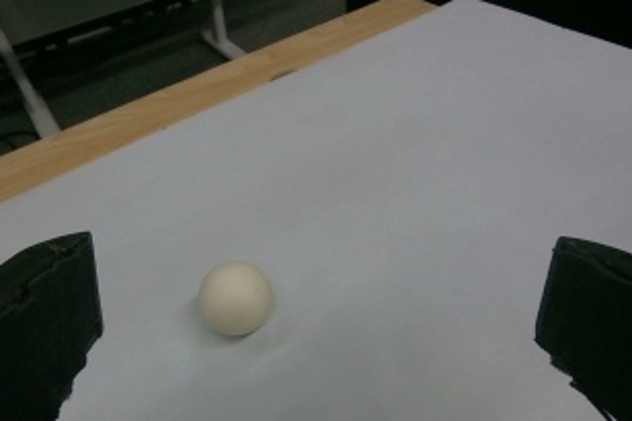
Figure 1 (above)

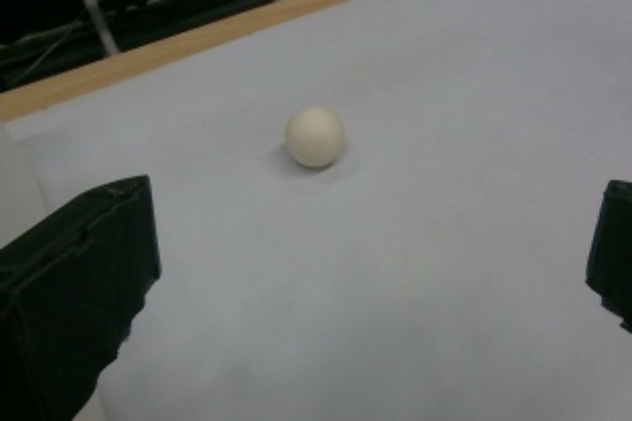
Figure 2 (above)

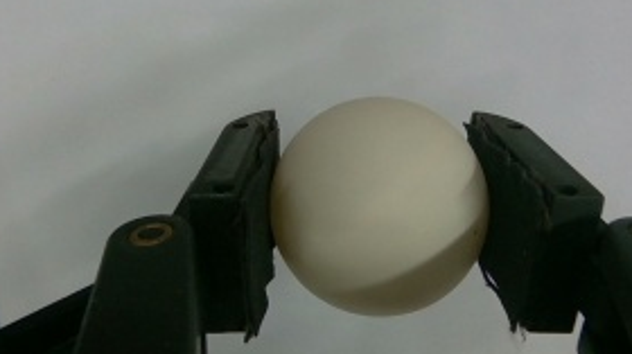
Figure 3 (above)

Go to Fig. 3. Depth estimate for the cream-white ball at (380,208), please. The camera is 8 centimetres from the cream-white ball at (380,208).
